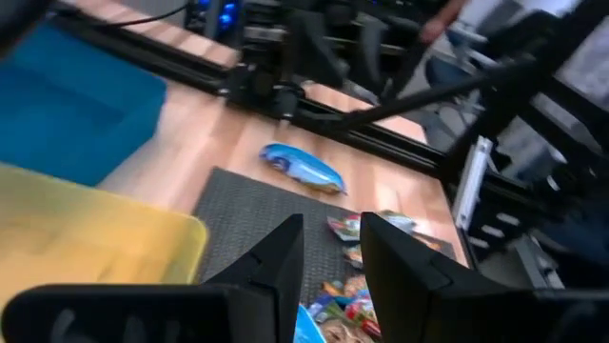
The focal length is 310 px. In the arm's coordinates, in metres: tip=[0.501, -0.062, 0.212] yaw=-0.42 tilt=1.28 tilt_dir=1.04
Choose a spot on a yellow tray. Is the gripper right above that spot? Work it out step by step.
Yellow tray: pixel (83, 236)
Where the gripper would land: below the picture
Error right in the picture: about -0.152 m
Error up in the picture: about 0.107 m
Picture right, in the arm's axes = (cos(yaw), sin(yaw)) = (cos(-0.42), sin(-0.42)) = (0.913, -0.408)
Picture up, in the arm's axes = (-sin(yaw), cos(yaw)) = (0.408, 0.913)
Move = error right * picture right + error up * picture up = -0.152 * (0.913, -0.408) + 0.107 * (0.408, 0.913) = (-0.095, 0.160) m
Target = tip + move = (0.501, -0.062) + (-0.095, 0.160) = (0.406, 0.098) m
Length of the move = sqrt((-0.095)^2 + 0.160^2) = 0.186 m
Lined up (within 0.02 m)? 0.186 >= 0.02, so no
